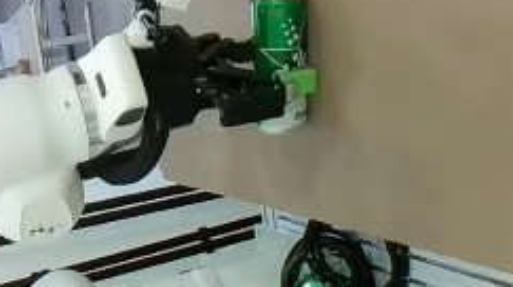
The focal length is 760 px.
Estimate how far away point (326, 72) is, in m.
0.692
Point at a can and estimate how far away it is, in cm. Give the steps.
Location: (279, 9)
Edge pixels: (254, 60), (307, 60)
Apparent span = 307 - 254 = 53 px
Physical span ≈ 5.1 cm
Depth = focal length × physical span / apparent span = 760 × 5.1 / 53 = 73.1 cm
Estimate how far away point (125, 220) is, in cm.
176.5
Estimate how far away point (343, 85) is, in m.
0.672
